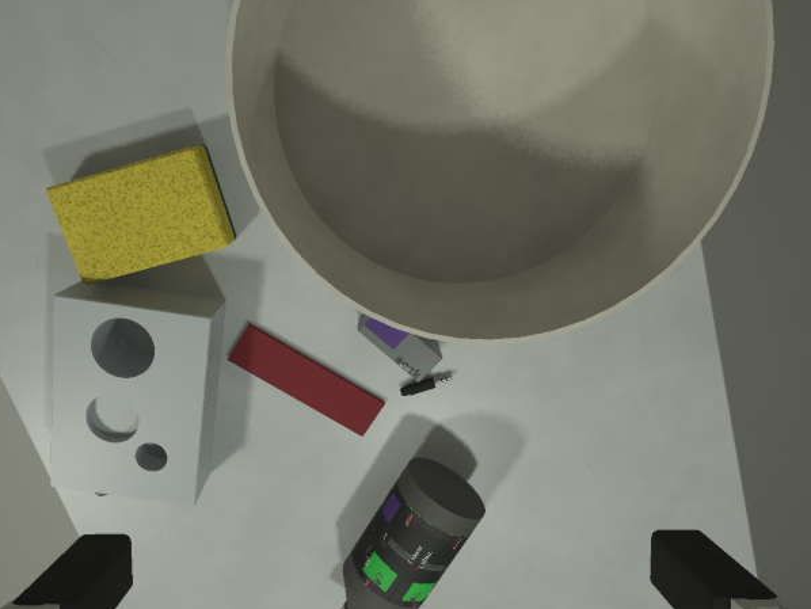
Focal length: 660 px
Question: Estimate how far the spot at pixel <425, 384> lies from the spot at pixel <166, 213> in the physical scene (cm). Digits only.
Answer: 21.1

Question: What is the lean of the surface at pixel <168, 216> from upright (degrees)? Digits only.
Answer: 90

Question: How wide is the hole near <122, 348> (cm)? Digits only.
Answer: 4.1

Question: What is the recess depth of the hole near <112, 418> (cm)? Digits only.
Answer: 0.7

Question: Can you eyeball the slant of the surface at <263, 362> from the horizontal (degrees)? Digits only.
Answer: 0

